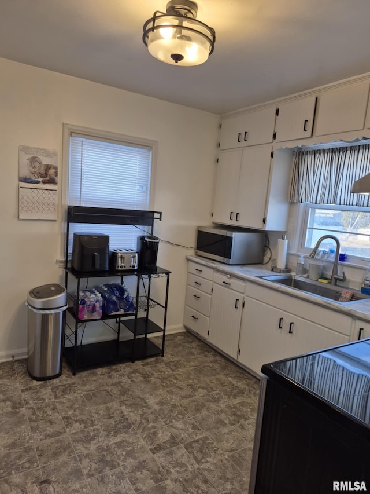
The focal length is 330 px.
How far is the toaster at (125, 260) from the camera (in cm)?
303.5
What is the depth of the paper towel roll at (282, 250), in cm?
322.1
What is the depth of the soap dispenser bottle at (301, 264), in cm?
315.2
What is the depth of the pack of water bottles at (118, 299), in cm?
304.1
